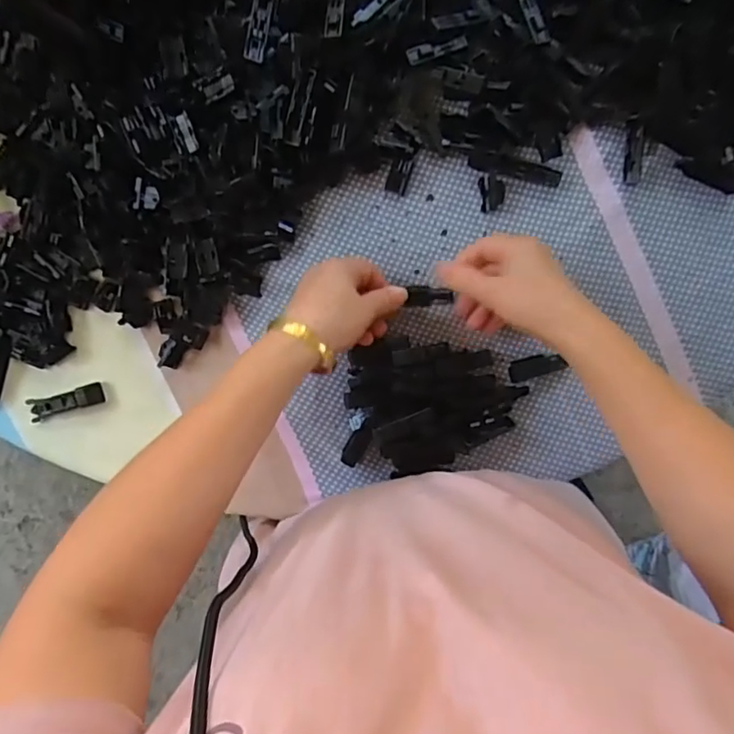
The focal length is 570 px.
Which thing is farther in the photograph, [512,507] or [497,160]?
[497,160]

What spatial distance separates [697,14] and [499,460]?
0.363m

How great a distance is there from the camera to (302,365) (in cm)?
37.5

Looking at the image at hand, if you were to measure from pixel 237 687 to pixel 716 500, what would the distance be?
275mm

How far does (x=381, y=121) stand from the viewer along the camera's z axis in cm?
46.2

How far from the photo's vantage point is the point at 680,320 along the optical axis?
0.476 m

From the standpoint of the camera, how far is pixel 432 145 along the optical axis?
0.459 m

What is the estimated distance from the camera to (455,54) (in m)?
0.447

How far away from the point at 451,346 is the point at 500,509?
17.8 cm

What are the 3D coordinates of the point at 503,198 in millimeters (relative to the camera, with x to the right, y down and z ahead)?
(112, -138, 467)

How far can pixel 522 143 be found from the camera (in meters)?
0.456

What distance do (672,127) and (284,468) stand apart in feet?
1.367

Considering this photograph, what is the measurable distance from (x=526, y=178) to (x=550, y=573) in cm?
32.4

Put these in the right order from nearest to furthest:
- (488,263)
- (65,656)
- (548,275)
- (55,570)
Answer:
(65,656) < (55,570) < (548,275) < (488,263)

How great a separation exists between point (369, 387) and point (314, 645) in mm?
263

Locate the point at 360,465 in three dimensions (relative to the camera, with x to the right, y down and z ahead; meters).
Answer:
(-0.005, 0.084, 0.486)

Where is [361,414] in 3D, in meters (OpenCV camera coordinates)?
(-0.004, 0.040, 0.479)

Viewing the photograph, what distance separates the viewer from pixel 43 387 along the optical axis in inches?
19.35

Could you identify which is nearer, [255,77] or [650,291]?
[255,77]

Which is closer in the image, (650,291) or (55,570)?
(55,570)

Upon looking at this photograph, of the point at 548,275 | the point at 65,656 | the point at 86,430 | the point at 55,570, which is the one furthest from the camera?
the point at 86,430

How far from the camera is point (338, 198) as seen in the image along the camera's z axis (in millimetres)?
471

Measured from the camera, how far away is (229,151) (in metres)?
0.430
